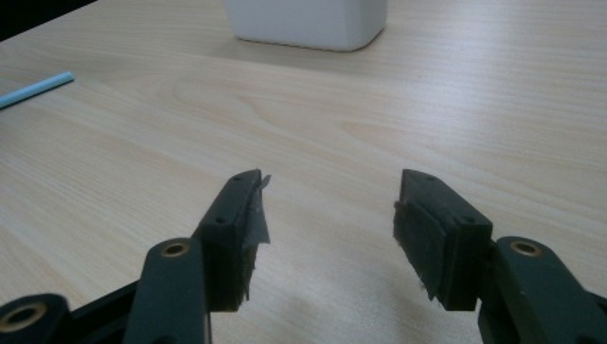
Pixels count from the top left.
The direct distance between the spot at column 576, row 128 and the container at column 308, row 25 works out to 19.0 cm.
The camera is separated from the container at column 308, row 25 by 25.0 cm.
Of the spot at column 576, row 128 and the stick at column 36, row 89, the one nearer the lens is the spot at column 576, row 128.
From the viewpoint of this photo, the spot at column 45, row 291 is 14.4 cm away.
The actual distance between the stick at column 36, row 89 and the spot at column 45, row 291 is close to 24.0 cm.
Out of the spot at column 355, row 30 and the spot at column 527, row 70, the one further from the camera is the spot at column 355, row 30.
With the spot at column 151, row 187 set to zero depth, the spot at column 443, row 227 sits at -10.8 cm.
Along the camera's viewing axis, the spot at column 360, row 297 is 12.0 cm out.
